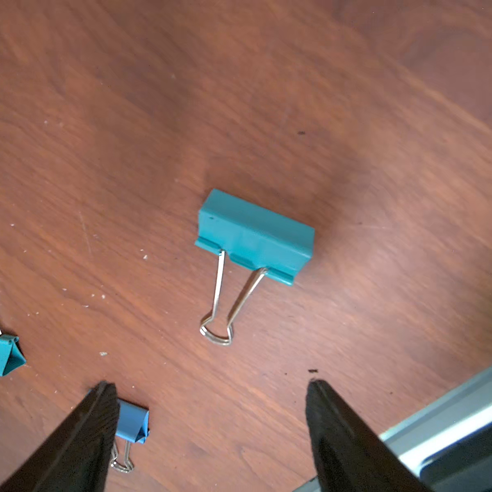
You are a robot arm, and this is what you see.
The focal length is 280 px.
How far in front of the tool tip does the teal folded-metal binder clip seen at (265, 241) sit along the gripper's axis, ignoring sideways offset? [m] 0.042 m.
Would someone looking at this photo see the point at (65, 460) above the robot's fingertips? No.
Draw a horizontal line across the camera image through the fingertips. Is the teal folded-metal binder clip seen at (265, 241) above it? Yes.
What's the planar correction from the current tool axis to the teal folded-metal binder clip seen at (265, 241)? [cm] Right by 2.1 cm, up by 3.6 cm.
